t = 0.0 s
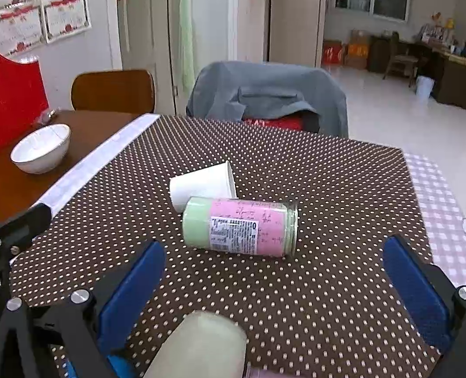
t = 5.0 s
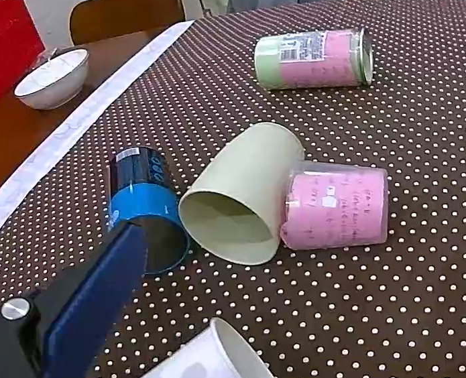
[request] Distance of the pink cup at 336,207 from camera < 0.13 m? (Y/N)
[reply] N.
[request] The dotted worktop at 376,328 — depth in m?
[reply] 0.249
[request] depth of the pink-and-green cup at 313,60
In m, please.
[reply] 0.441
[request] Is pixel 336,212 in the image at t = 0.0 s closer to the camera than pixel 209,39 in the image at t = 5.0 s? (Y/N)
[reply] Y.
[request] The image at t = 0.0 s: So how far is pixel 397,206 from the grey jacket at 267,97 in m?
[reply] 0.557
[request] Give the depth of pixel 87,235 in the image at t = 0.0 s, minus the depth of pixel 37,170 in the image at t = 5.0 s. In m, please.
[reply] -0.182
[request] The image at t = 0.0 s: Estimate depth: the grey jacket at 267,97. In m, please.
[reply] 0.807
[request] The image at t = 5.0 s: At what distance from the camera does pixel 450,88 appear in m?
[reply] 0.396
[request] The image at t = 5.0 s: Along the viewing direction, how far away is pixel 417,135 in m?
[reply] 0.365
